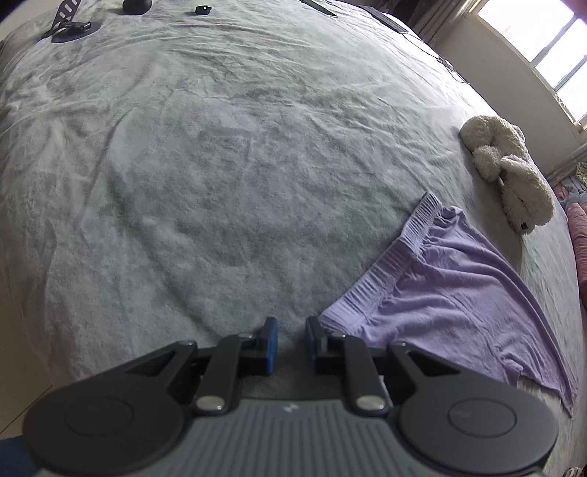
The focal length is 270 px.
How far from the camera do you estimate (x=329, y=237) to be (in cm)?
21.2

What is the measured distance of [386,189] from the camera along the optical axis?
26.1 cm

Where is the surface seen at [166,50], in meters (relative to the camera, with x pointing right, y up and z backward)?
(-0.162, 0.273, -0.255)

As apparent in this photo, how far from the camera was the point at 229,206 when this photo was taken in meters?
0.191

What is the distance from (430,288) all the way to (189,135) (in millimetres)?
252

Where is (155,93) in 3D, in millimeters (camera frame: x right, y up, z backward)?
(-134, 165, -214)

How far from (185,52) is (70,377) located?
0.369 meters

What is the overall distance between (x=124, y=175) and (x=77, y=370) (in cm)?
13.7

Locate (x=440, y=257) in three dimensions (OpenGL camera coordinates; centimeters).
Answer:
(15.1, 0.2, -24.7)

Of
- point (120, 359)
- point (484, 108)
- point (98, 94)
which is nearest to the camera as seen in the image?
point (120, 359)

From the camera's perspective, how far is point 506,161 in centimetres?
35.9

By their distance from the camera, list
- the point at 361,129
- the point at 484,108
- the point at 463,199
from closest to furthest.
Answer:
the point at 361,129
the point at 463,199
the point at 484,108

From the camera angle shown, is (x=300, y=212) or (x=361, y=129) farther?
(x=361, y=129)

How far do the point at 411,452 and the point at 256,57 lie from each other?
411mm

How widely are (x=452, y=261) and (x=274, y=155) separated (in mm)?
209

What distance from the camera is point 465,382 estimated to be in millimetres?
61

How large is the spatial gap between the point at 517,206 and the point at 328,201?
1.366 ft

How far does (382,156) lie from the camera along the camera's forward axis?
0.936 feet

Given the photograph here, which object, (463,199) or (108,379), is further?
(463,199)

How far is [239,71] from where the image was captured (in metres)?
0.270

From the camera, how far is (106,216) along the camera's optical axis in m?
0.153

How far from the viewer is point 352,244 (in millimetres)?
218

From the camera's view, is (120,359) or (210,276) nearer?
(120,359)
